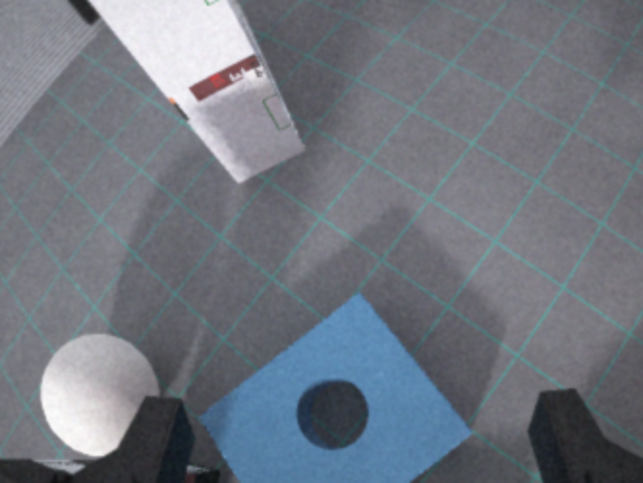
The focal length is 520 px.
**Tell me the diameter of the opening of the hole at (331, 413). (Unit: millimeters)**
22

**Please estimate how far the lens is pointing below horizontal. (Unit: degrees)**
65

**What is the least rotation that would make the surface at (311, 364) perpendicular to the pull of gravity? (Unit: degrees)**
0

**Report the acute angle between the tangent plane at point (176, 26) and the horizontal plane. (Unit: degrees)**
90

